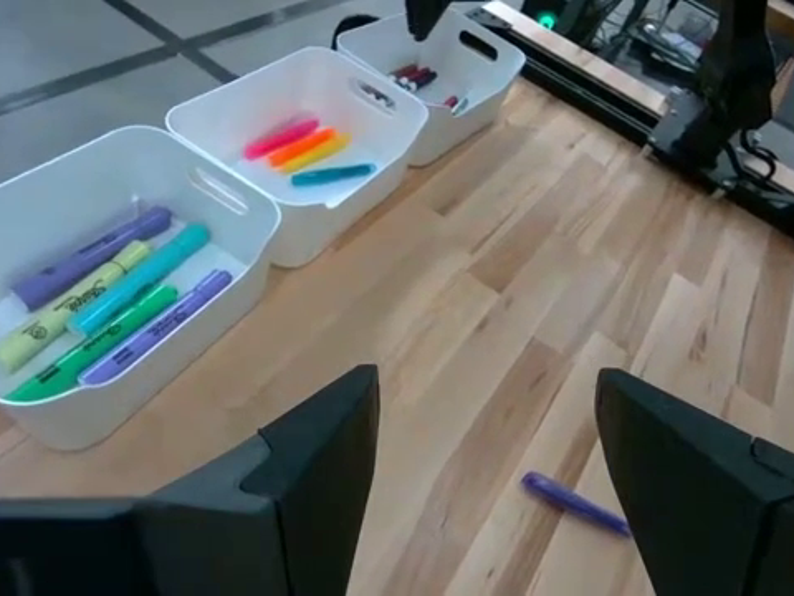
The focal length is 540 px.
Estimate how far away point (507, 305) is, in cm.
48.3
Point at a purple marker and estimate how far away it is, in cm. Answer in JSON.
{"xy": [53, 280], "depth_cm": 35.7}
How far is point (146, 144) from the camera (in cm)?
38.5
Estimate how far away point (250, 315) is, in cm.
40.6
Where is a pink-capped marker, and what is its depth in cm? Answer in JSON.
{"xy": [296, 129], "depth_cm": 53.0}
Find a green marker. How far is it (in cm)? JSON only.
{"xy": [131, 322], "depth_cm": 35.5}
